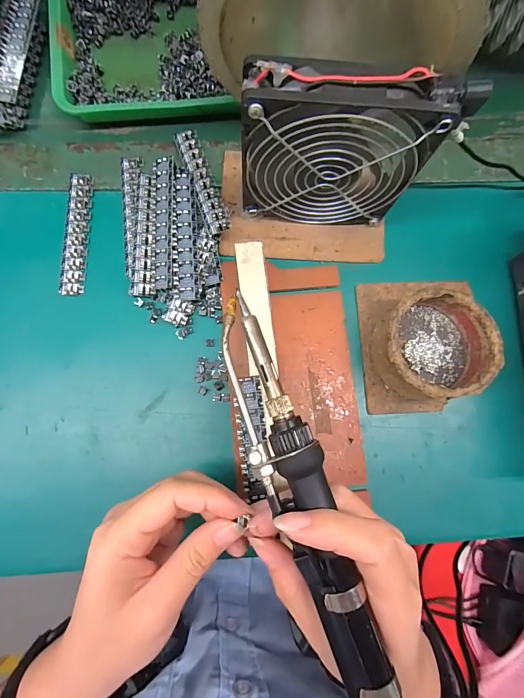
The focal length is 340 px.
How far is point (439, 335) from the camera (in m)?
0.24
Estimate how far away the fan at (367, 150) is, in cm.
23.4
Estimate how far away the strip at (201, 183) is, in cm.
28.5
